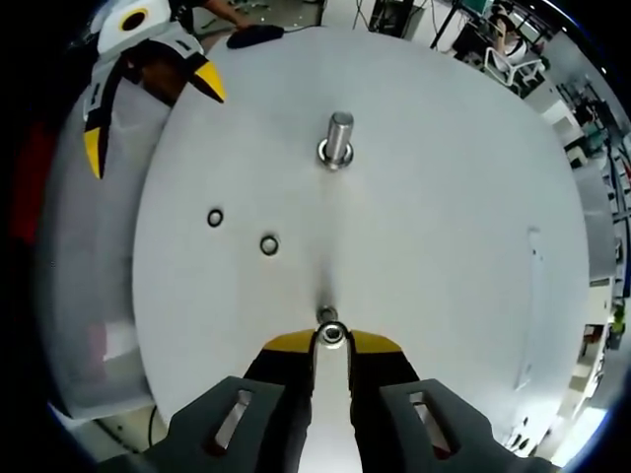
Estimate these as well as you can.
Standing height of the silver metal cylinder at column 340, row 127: 0.07 m
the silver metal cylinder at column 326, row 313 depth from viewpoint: 0.18 m
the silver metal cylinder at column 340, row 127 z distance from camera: 0.14 m
